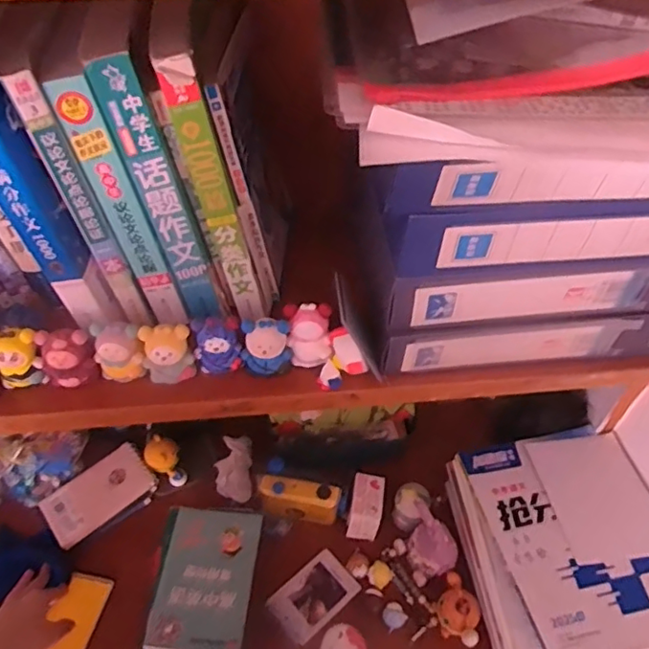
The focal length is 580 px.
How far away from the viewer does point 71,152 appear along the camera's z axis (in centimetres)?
37.8

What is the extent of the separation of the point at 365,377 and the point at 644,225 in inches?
9.04

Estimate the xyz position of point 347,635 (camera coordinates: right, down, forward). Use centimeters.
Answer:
(2.7, 35.4, 65.8)

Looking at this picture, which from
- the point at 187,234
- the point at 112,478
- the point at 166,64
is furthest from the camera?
the point at 112,478

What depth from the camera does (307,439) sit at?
0.797 metres

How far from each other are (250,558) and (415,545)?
0.668ft

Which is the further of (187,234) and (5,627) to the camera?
(5,627)

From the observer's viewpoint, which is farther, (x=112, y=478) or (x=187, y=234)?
(x=112, y=478)

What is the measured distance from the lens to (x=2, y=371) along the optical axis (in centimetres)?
45.7

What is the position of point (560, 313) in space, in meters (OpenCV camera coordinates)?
(0.181, -0.008, 0.443)

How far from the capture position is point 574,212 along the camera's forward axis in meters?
0.358

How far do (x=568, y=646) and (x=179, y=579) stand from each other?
1.329 feet

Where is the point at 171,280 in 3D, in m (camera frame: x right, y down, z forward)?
(-0.126, -0.036, 0.478)

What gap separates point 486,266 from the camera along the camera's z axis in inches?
15.49

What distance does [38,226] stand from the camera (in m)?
0.405

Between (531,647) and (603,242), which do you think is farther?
(531,647)

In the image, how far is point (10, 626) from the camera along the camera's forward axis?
23.60 inches

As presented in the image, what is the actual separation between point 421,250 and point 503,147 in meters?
0.096

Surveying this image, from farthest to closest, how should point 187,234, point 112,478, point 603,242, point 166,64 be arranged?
point 112,478
point 187,234
point 603,242
point 166,64

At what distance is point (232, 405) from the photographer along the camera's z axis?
1.569ft

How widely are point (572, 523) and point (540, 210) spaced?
1.495ft

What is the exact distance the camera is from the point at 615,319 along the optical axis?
0.453 m

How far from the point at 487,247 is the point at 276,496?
464 millimetres
